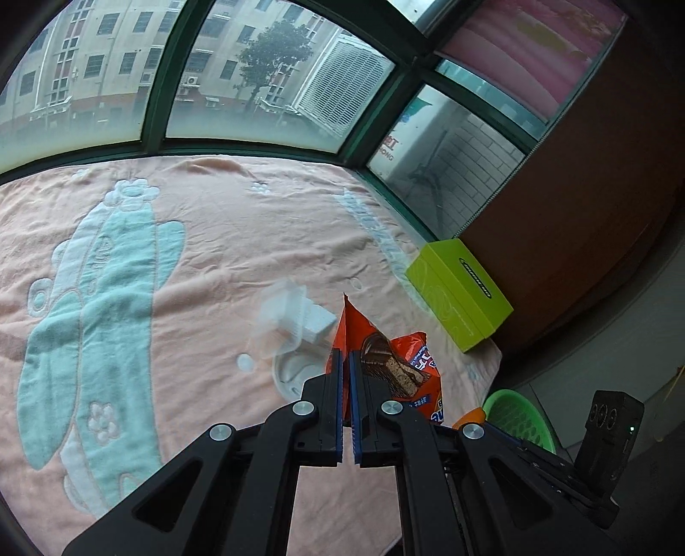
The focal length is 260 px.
Depth reading at the basket located at [520, 417]? Don't use digits.
Answer:
sixteen inches
Between the orange snack wrapper located at [398, 372] and point [290, 202], which is nearer the lens?
Answer:
the orange snack wrapper located at [398, 372]
please estimate depth for point [441, 178]
Don't use digits.
Answer:
forty-seven inches
Point [472, 331] and point [279, 311]: which of them is farther from the lens?
Answer:
point [472, 331]
Find the depth of point [523, 287]. Don't use digits.
Answer:
nineteen inches
depth from camera for point [296, 267]
Don't use digits.
Answer:
sixteen inches
